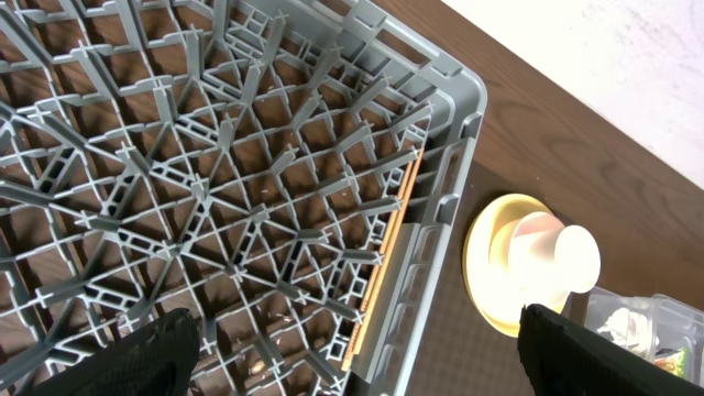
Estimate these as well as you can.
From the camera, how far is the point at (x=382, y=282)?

Estimated at 38.0 centimetres.

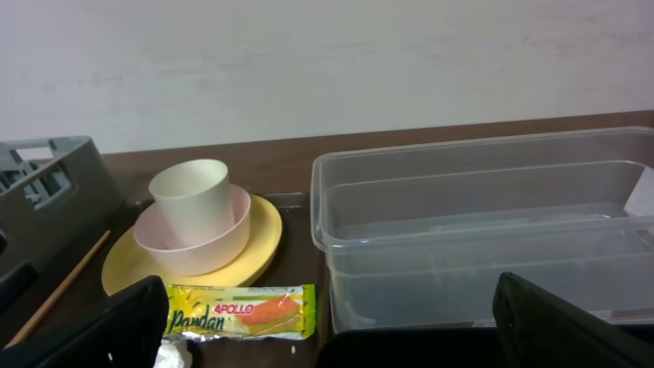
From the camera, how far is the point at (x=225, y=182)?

Estimated at 32.0 centimetres.

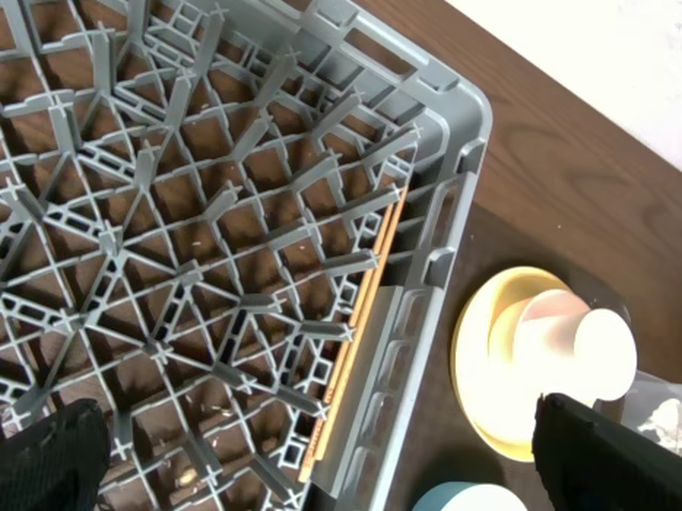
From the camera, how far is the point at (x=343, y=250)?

Estimated at 41.5 centimetres.

